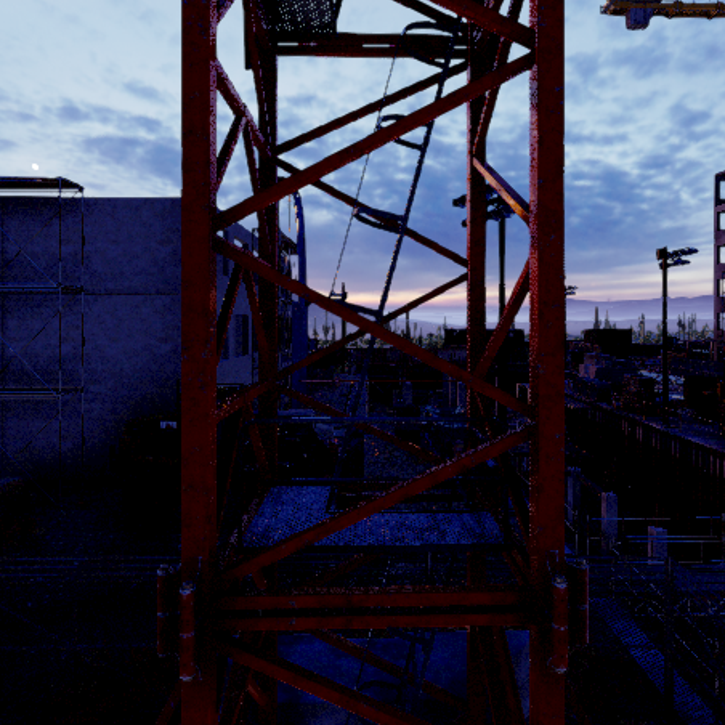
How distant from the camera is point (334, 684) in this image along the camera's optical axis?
12.0ft

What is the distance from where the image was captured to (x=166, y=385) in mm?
21720

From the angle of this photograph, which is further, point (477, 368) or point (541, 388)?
point (477, 368)

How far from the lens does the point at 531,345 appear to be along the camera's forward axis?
3477 mm

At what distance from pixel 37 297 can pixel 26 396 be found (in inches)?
161

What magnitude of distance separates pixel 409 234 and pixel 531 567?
352 cm

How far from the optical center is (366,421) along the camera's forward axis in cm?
422

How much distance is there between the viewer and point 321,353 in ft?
18.8

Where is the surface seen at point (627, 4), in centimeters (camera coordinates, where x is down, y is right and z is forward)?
(-4584, 3398, 6058)

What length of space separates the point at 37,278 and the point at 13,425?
610cm

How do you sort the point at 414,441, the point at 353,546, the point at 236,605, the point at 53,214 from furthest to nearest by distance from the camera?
the point at 414,441 > the point at 53,214 > the point at 353,546 > the point at 236,605

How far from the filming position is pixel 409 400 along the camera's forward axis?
161 feet

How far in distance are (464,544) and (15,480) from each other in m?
19.7

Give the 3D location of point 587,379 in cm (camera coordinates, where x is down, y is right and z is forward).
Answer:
(138, 1943, 4350)

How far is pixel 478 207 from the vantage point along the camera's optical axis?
5530mm

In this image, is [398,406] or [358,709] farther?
[398,406]

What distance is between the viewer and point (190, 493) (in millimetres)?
3451

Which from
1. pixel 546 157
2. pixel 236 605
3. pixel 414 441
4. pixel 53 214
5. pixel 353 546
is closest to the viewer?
pixel 546 157

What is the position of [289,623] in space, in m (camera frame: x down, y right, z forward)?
(1.70, -0.47, 3.56)

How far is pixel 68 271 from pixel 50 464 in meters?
7.91

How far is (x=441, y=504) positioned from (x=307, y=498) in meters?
14.9

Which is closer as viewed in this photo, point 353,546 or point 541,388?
point 541,388

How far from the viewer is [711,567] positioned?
14034 millimetres
